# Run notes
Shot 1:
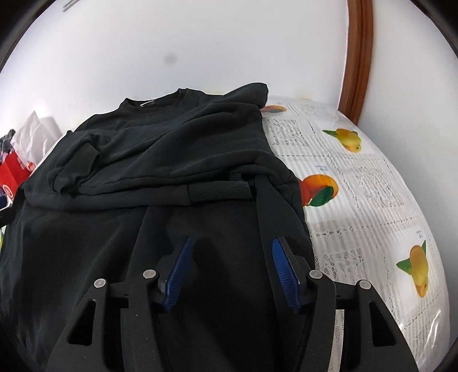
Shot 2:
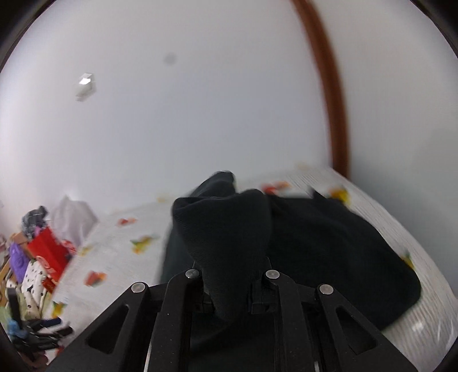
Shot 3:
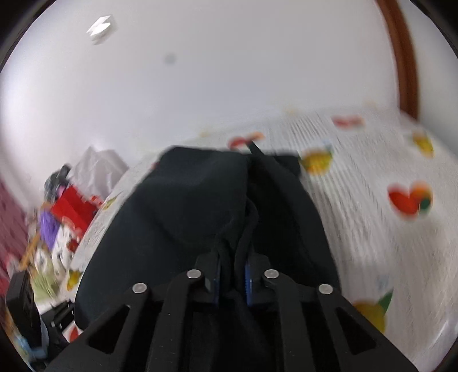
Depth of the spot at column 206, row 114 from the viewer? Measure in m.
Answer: 0.437
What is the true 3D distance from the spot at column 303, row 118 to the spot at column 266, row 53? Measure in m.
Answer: 0.186
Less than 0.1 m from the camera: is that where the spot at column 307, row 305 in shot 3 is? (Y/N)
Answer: Y.
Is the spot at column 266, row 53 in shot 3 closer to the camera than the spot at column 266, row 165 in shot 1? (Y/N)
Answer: N.
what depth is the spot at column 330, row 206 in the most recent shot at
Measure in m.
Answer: 0.197
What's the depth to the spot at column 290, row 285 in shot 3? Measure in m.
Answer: 0.070
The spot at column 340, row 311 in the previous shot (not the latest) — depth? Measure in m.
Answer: 0.053
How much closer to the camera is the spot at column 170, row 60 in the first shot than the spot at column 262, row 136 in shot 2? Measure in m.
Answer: 0.191
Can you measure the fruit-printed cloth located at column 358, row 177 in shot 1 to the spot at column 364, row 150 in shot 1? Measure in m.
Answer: 0.093
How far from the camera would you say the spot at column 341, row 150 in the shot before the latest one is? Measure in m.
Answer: 0.495
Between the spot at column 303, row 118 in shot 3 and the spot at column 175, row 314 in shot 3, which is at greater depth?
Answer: spot at column 303, row 118 in shot 3
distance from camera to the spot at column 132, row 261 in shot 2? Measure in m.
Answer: 0.370
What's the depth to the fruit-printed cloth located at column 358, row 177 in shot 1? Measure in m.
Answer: 0.190
